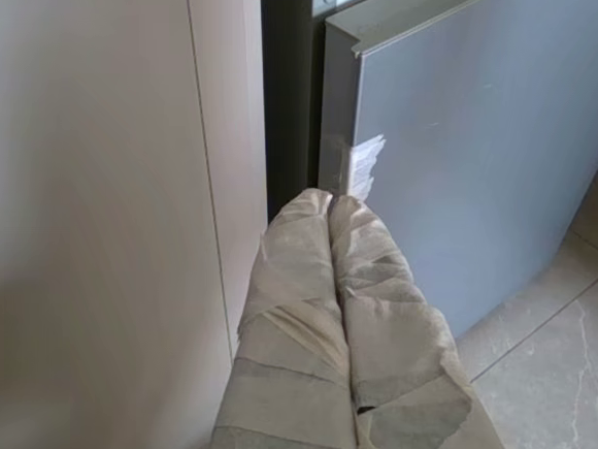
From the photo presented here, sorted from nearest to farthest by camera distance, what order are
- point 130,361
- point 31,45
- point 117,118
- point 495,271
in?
point 31,45, point 117,118, point 130,361, point 495,271

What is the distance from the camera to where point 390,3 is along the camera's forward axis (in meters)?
0.585

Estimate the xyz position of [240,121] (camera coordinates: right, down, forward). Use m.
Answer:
(-0.054, -0.094, 0.621)

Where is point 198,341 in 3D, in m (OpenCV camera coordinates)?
(-0.123, 0.141, 0.812)

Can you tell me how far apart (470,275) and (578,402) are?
0.359 meters

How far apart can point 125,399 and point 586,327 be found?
0.912 meters

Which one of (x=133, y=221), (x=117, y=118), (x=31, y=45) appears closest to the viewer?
(x=31, y=45)

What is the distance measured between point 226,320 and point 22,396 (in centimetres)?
26.3

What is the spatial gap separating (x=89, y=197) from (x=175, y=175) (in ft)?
0.281

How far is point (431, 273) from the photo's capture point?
3.075 ft

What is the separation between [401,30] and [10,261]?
36.8 centimetres

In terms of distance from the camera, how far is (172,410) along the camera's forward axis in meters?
0.885

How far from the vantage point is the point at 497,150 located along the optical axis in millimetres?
826

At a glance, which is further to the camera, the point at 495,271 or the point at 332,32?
the point at 495,271

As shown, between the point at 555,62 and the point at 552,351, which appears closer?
the point at 555,62

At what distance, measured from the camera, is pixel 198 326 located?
791mm

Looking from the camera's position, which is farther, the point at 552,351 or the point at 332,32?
the point at 552,351

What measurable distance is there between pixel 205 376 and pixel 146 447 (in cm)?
13.7

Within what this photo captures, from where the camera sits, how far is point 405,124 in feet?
2.122

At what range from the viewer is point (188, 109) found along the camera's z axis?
56.4 centimetres

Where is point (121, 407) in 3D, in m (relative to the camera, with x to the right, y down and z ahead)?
(-0.214, 0.218, 0.790)

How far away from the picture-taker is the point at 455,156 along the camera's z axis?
755mm

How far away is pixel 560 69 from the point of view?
80.3cm
